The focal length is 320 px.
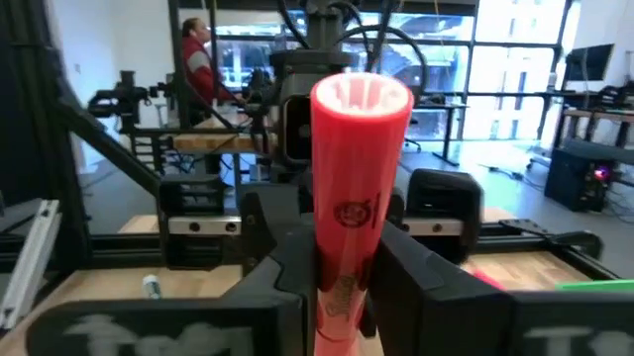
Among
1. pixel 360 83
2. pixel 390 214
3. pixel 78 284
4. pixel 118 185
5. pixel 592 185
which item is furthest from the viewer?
pixel 118 185

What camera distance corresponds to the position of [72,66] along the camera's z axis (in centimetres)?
329.3

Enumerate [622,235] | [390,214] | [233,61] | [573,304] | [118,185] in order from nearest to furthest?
[573,304] < [390,214] < [622,235] < [118,185] < [233,61]

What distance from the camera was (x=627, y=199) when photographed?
2.87 metres

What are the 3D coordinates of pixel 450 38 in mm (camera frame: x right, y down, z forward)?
(1910, -1947, 4531)

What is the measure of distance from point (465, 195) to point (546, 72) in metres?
5.56

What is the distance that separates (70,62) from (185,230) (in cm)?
412.6

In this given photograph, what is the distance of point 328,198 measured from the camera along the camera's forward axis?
0.07m

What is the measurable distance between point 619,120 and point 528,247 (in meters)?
3.06

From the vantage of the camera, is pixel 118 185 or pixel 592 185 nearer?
pixel 592 185

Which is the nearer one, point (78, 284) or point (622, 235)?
point (78, 284)

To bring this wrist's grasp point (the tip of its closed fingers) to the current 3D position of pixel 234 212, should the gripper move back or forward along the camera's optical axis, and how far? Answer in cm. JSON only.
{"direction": "forward", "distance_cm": 8.2}

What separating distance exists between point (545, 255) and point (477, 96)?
4.76 metres

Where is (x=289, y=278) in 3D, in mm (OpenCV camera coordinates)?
(-5, 21, 64)

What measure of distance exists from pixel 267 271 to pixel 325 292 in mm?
30

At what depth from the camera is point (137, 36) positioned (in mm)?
3838

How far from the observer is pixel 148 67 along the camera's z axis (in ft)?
12.88

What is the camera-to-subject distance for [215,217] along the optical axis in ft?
0.61

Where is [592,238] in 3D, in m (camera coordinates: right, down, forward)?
(0.433, 0.099, 0.496)

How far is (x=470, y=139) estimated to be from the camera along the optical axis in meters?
4.82

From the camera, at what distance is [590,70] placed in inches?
124.33

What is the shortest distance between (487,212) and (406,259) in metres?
0.66

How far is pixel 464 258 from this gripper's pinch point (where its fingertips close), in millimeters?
120

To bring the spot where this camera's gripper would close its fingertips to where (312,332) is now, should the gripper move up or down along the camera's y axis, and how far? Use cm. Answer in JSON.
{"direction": "down", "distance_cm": 1.9}

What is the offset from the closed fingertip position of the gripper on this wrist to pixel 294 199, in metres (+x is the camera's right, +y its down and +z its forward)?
(-0.021, -0.006, 0.055)

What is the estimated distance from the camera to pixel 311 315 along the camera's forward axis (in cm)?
7.2
